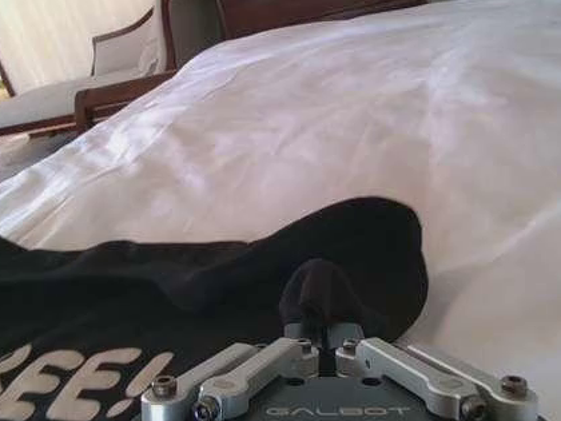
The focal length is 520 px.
Input: How far is pixel column 58, row 107 from the T-shirt at column 182, row 330? In mm, please. No need to be exact. Tell me briefly.
Output: Roughly 3403 mm in a straight line.
Input: Can you tell how much farther the camera is from pixel column 186, row 178 than from the T-shirt at column 182, row 330? In mm, please. No need to be exact. Tell me briefly.
Output: Looks like 264 mm.
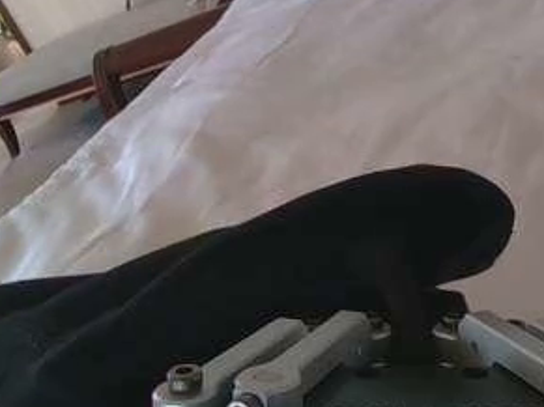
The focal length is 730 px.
Input: How far is pixel column 172, row 4 from pixel column 68, row 118? In mm, please. No need to be exact. Tell me briefly.
Output: Roughly 1102 mm in a straight line.
Input: Can you tell how much farther the camera is from pixel column 172, row 4 than from pixel column 223, row 62? In mm, please. No need to be exact. Tell me briefly.
Output: Looks like 2461 mm.
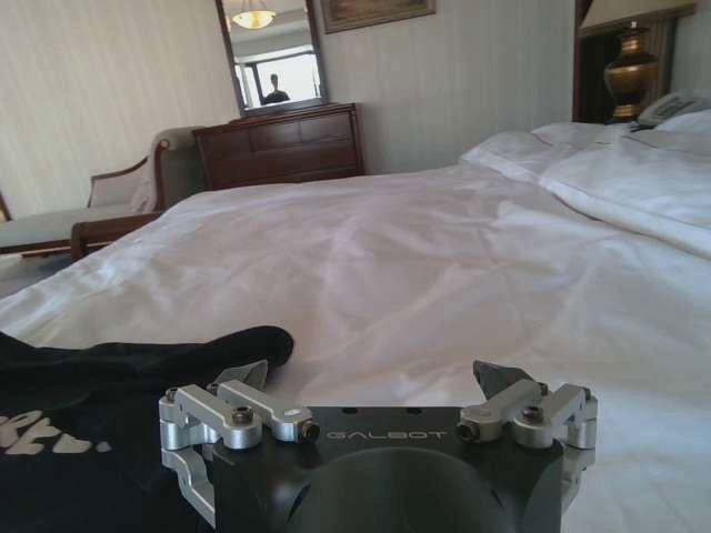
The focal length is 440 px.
Input: How far is the shirt at column 112, row 389 from pixel column 683, row 150? In mm, please. No need to be exact. Tell me briefly.
Output: Roughly 952 mm in a straight line.
Input: Can you tell how much farther the camera is from pixel column 683, row 150 than from the shirt at column 112, row 389? In mm, please. No need to be exact. Tell me briefly.
Output: Looks like 323 mm.
